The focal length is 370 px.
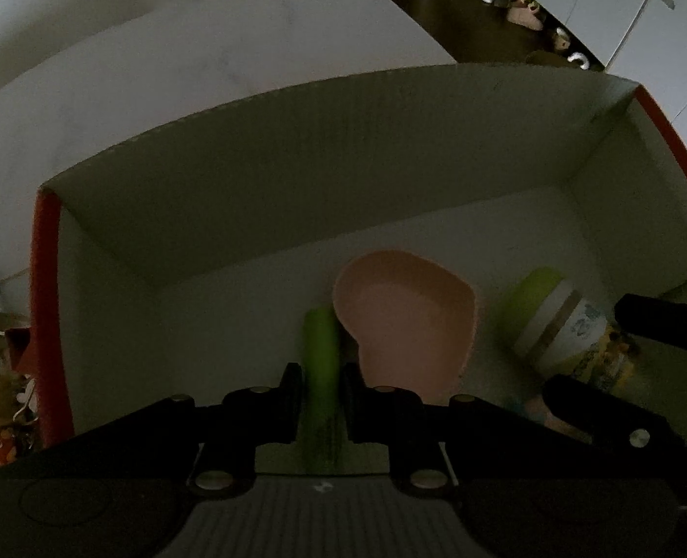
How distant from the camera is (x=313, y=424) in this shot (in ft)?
0.492

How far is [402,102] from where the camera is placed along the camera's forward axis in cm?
11.9

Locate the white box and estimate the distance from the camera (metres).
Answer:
(277, 155), 0.125 metres

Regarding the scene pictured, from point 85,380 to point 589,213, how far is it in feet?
0.900

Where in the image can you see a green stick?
(321, 350)

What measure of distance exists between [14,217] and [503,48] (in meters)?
1.946

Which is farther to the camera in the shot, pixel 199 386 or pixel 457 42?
pixel 457 42

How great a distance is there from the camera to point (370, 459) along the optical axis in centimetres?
15.1

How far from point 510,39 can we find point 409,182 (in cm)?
195.7

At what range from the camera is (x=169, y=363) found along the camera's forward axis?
0.555ft

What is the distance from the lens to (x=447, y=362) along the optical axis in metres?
0.159

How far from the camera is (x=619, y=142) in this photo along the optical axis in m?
0.152

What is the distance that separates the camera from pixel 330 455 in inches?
5.82

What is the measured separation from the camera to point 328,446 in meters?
0.148

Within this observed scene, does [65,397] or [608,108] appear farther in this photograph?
[608,108]

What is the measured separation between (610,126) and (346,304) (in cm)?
18.2

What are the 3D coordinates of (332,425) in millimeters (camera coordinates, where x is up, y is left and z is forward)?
(-64, 4, 151)

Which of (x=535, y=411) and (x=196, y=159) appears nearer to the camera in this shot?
(x=196, y=159)

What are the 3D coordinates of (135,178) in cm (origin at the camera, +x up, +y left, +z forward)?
(3.5, 7.1, 10.8)
